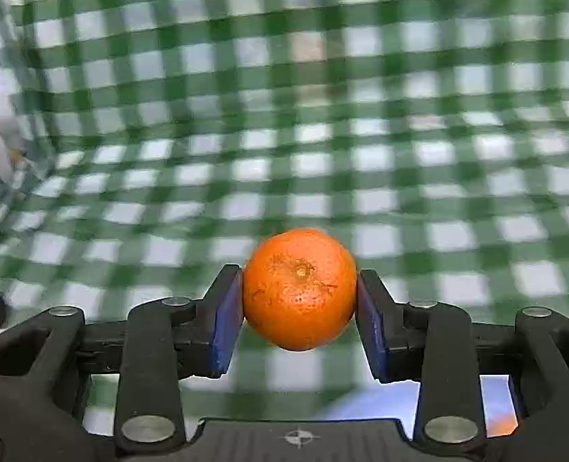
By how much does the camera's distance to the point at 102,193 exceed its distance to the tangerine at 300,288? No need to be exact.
15 inches
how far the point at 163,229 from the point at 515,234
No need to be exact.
12 inches
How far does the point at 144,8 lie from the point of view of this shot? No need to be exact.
20 inches
